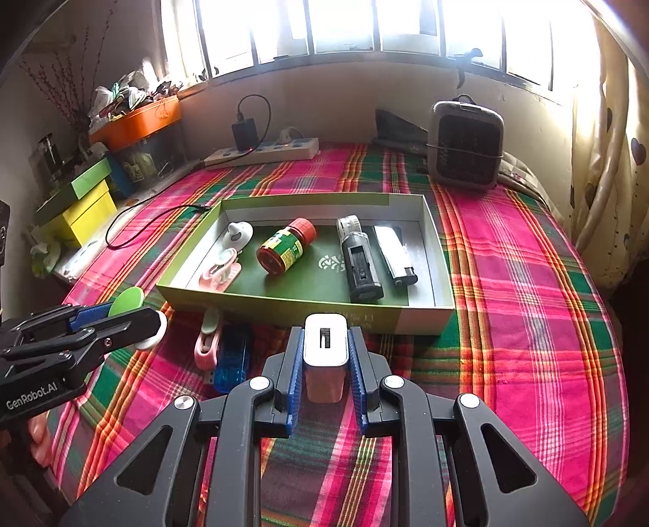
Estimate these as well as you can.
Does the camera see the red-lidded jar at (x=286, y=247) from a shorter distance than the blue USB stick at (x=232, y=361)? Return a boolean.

false

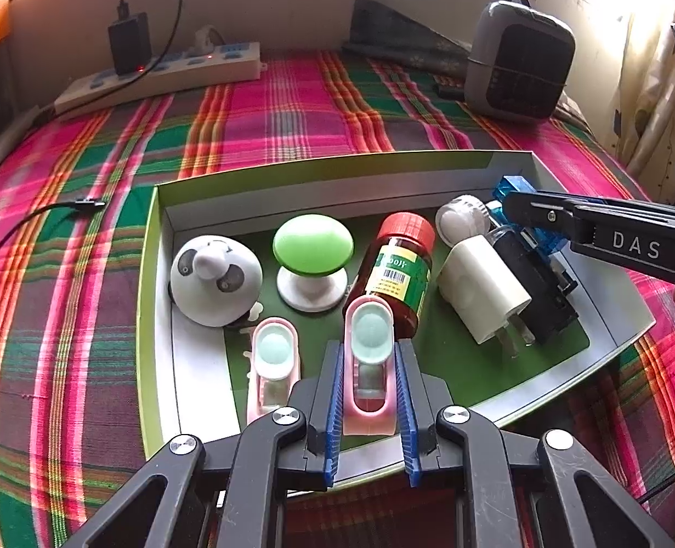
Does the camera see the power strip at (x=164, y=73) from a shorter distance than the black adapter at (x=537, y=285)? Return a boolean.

false

